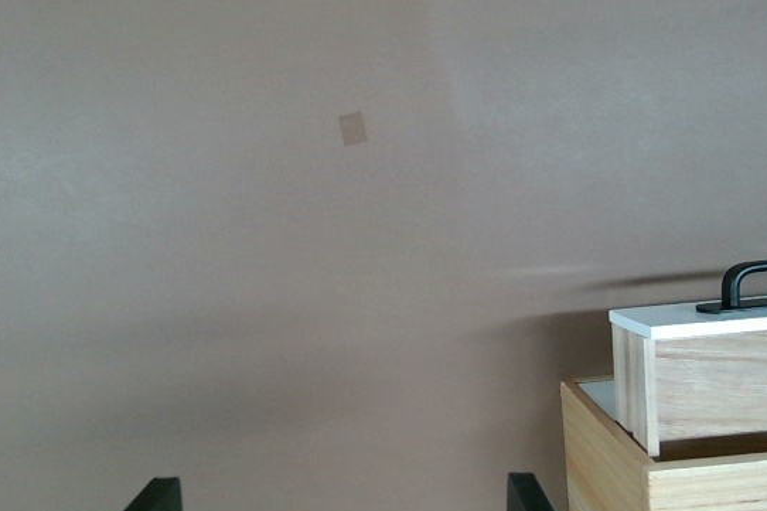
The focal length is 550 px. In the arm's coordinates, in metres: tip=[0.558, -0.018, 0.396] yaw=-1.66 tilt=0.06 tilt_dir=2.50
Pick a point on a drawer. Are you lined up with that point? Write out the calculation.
Drawer: pixel (725, 371)
Spot straight below the gripper: (384, 284)
Offset right in the image ≈ 0.266 m
Offset up in the image ≈ -0.049 m
Image right, in the arm's axes = (cos(yaw), sin(yaw)) = (cos(-1.66), sin(-1.66)) = (-0.089, -0.996)
Image up, in the arm's axes = (-sin(yaw), cos(yaw)) = (0.996, -0.089)
Move = offset right × image right + offset up × image up = 0.266 × (-0.089, -0.996) + (-0.049) × (0.996, -0.089) = (-0.072, -0.261) m
Target = tip + move = (0.558, -0.018) + (-0.072, -0.261) = (0.486, -0.279) m
Length of the move = √((-0.072)² + (-0.261)²) = 0.271 m
Lined up (within 0.02 m)? 0.271 ≥ 0.02, so no
